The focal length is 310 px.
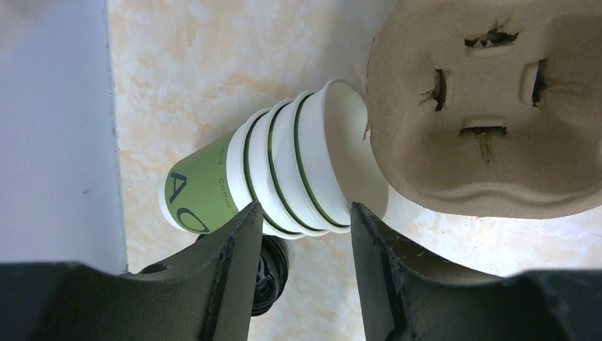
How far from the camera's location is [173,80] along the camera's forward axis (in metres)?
0.262

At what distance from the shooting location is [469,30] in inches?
5.46

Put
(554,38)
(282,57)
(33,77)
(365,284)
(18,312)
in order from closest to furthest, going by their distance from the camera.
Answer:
(18,312)
(365,284)
(554,38)
(282,57)
(33,77)

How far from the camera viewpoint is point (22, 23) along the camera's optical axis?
0.839ft

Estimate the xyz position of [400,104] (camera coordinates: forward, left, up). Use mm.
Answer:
(136, -42, 29)

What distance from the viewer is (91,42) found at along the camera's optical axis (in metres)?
0.312

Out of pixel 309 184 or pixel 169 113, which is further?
pixel 169 113

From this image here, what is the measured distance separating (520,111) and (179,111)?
25.2 centimetres

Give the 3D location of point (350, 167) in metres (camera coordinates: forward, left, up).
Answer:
(0.166, -0.024, 0.002)

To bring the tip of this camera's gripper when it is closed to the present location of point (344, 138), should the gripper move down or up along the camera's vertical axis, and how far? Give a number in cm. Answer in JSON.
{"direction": "up", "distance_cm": 3.7}

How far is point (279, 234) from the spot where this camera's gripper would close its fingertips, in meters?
0.033

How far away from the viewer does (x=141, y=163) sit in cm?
31.5

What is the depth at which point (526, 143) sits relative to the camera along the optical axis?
0.151m

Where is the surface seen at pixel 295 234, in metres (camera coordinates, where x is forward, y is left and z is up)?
(0.176, 0.006, -0.037)

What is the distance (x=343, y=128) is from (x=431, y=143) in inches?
1.97

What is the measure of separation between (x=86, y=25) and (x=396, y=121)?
0.330 meters

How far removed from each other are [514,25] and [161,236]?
0.367 meters

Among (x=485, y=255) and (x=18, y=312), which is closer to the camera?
(x=18, y=312)

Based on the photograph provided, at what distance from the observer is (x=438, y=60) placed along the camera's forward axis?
0.520 ft

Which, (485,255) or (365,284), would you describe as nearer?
(365,284)

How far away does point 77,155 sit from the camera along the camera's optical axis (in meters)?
0.346

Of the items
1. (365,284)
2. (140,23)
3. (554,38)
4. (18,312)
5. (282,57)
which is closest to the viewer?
(18,312)

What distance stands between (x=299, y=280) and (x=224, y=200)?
16.4cm

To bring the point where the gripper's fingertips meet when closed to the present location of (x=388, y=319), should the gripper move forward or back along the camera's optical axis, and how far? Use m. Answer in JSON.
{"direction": "back", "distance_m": 0.071}

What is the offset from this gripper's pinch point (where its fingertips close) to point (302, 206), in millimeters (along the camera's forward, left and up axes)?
(2, 2, 2)

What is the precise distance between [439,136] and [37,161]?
37.4 cm

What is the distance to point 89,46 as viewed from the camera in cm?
31.2
